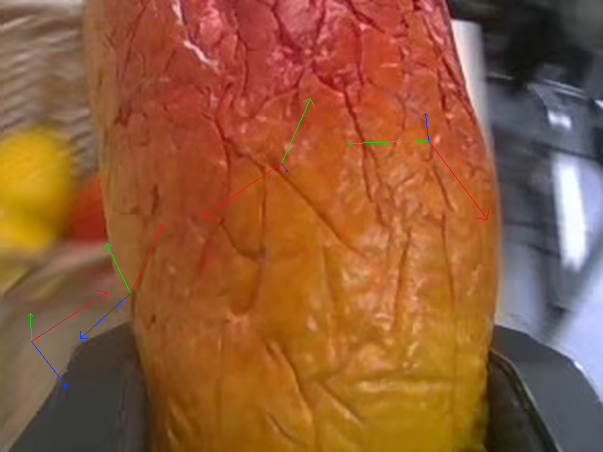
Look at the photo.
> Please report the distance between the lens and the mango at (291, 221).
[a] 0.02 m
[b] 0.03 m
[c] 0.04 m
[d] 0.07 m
d
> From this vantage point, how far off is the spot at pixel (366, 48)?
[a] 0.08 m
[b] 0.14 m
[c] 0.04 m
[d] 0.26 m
a
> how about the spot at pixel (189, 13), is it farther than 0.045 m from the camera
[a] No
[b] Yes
b
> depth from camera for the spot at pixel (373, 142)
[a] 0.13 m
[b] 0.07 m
b
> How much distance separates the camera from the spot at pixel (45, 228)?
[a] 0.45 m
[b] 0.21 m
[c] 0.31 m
c
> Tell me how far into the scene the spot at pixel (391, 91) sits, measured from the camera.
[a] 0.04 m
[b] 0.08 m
b
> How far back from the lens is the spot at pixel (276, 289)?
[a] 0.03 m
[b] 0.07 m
b
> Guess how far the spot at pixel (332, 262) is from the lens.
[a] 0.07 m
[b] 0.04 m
a
